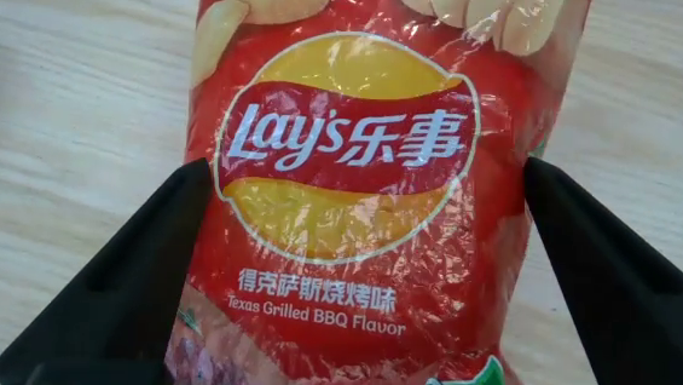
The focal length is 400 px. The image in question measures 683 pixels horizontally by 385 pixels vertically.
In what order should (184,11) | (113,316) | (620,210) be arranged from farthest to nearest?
(184,11) → (620,210) → (113,316)

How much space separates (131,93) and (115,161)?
0.040 meters

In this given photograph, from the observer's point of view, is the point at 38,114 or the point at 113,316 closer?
the point at 113,316

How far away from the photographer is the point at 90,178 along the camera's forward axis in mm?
203

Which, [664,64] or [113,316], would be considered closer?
[113,316]

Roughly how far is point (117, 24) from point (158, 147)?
8.6 centimetres

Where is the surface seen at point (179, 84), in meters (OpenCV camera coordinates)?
(-0.088, -0.059, 0.218)

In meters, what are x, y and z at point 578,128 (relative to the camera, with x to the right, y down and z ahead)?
(0.120, -0.032, 0.204)

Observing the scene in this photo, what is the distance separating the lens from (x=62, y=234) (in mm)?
195

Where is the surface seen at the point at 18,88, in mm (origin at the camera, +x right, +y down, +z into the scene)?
(-179, -57, 221)

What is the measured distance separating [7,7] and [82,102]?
0.283 ft

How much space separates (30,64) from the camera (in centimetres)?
22.5

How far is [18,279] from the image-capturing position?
19.0cm

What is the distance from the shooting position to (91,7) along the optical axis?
0.775 feet

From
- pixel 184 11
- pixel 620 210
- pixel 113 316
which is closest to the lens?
pixel 113 316

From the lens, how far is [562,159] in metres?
0.200

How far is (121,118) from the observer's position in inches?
8.39

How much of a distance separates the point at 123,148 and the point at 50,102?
5.4 centimetres

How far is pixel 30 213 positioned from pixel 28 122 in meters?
0.052

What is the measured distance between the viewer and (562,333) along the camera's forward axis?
178 mm

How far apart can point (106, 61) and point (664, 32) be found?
0.307 m

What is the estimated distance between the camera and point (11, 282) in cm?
18.9
